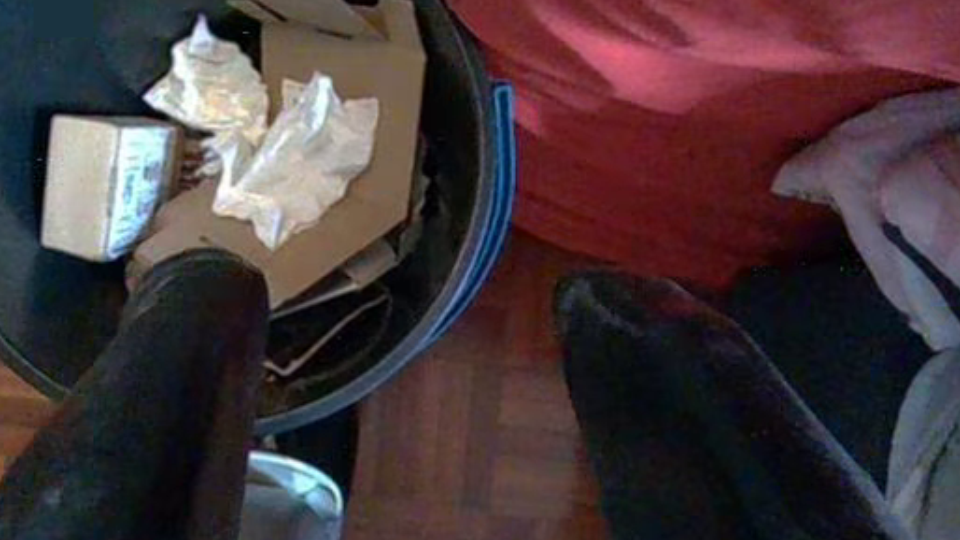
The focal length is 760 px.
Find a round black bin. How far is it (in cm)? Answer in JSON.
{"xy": [70, 27], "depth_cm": 41.1}
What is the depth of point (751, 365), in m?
0.070
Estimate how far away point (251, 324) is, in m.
0.087
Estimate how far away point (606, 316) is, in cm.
8.8
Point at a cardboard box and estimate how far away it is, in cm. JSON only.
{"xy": [112, 163], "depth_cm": 41.7}
